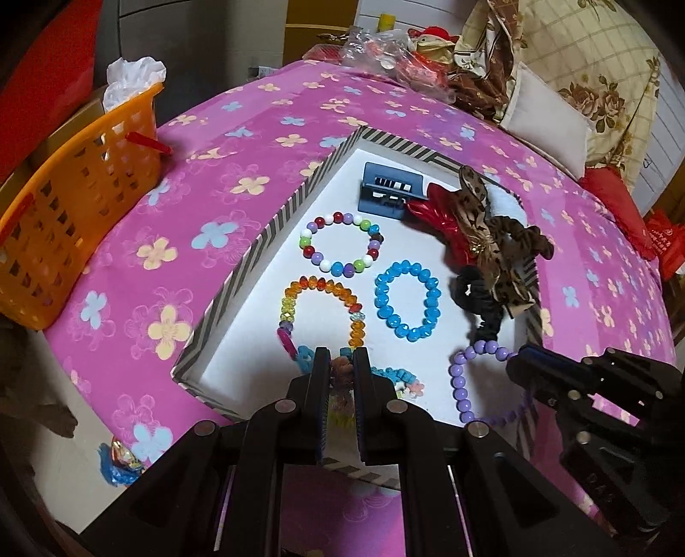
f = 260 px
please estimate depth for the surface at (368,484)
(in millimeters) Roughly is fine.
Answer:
133
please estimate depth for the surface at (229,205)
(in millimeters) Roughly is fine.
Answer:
234
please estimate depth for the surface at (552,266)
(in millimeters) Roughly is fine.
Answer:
269
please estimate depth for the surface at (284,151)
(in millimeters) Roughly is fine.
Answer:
297
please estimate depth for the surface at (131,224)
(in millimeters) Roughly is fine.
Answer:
204
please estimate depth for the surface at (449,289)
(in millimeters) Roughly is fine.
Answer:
216
